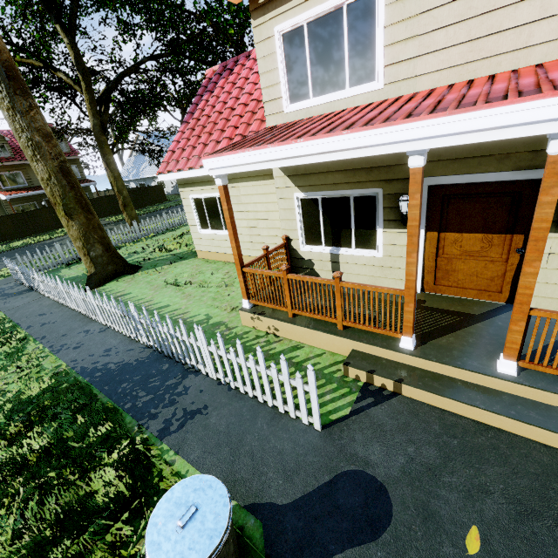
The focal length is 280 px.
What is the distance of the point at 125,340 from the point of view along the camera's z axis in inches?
259

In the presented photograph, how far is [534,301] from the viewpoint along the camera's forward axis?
183 inches

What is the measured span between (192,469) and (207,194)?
26.1 feet

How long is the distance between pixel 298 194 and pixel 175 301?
179 inches

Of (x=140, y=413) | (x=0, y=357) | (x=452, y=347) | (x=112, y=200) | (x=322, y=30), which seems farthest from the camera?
(x=112, y=200)

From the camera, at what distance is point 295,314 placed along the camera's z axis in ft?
18.4

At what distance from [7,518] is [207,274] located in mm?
6875

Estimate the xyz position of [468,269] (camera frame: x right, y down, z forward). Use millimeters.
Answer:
(3452, -167, 5078)

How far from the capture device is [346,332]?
4.84 m

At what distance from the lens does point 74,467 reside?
3.70 metres

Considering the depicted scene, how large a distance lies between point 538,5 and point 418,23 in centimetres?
137

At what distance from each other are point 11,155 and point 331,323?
36.6m

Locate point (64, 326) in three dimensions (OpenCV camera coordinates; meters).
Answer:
(-5.93, 1.31, 7.70)

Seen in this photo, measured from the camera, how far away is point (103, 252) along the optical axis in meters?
10.2

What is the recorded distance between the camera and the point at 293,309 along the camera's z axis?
546 centimetres

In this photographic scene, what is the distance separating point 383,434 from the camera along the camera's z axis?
3.57 metres

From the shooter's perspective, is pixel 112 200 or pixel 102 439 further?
pixel 112 200

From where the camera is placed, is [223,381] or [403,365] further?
[223,381]

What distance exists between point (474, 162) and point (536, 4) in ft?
5.91

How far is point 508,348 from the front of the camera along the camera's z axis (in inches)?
137

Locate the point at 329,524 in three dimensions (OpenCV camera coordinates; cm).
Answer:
(51, 248, 282)

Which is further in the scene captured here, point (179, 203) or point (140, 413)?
point (179, 203)

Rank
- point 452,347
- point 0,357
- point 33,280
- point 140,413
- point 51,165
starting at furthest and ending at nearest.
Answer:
1. point 33,280
2. point 51,165
3. point 0,357
4. point 140,413
5. point 452,347
